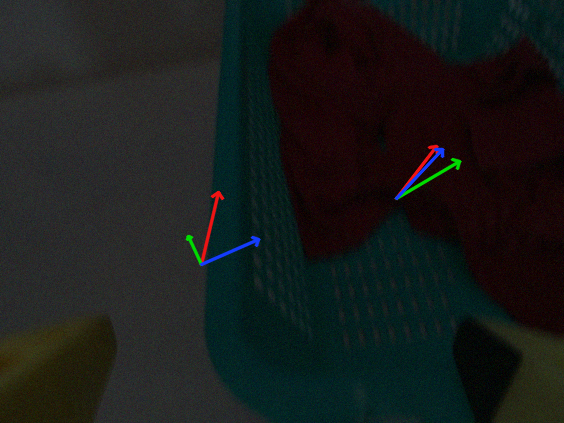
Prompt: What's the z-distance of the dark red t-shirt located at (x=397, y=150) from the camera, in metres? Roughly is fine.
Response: 0.25

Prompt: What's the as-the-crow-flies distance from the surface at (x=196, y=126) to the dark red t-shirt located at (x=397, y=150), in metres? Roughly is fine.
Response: 0.21

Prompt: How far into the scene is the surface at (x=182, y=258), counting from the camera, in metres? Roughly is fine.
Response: 0.26

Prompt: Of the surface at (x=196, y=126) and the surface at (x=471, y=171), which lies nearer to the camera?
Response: surface at (x=471, y=171)

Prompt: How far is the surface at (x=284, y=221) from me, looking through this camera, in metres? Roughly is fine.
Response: 0.21

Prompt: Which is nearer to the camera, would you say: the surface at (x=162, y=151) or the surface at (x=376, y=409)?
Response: surface at (x=376, y=409)

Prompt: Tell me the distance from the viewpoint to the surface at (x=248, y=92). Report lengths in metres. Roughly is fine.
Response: 0.22

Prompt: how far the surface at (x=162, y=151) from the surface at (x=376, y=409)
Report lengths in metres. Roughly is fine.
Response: 0.31

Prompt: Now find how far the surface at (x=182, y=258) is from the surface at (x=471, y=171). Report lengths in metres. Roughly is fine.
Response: 0.21

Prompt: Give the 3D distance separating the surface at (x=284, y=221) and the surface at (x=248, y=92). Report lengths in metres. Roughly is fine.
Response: 0.09

